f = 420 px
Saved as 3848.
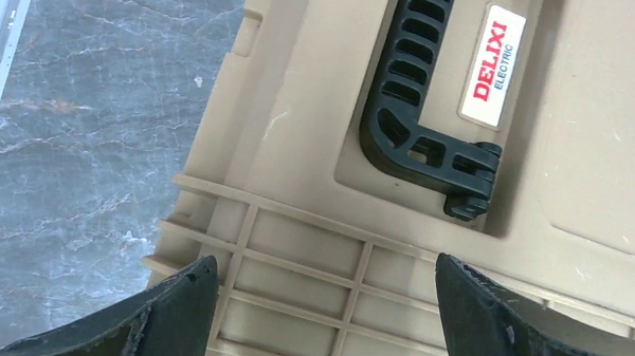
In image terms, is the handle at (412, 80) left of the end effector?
No.
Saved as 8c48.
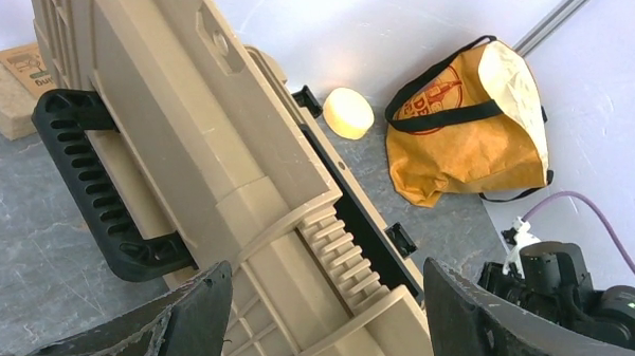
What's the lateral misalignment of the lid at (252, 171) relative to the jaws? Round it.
Left: 4 cm.
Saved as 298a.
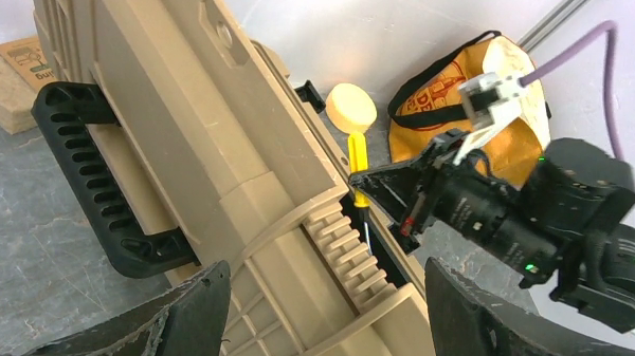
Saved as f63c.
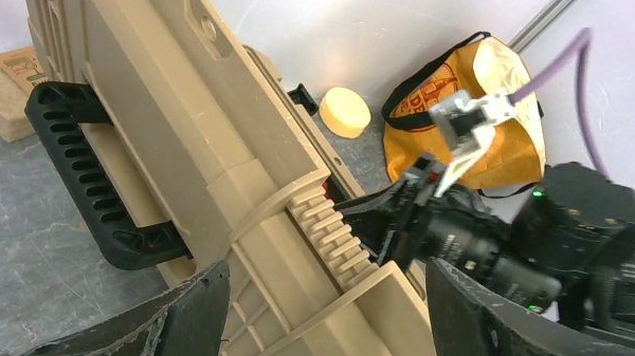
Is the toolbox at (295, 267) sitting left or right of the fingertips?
Left.
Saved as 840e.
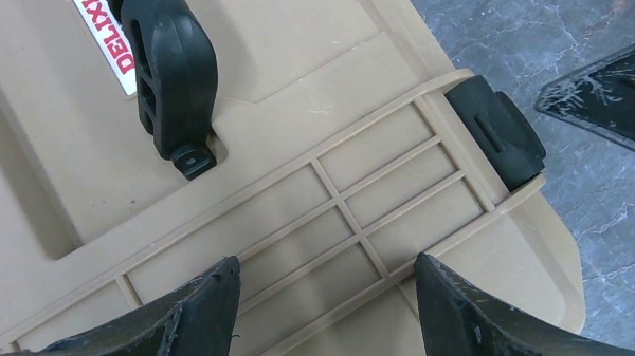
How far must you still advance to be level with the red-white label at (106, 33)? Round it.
~10 cm.
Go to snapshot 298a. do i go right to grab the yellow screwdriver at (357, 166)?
Yes.
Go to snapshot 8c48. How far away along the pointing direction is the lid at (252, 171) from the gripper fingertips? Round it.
~7 cm.
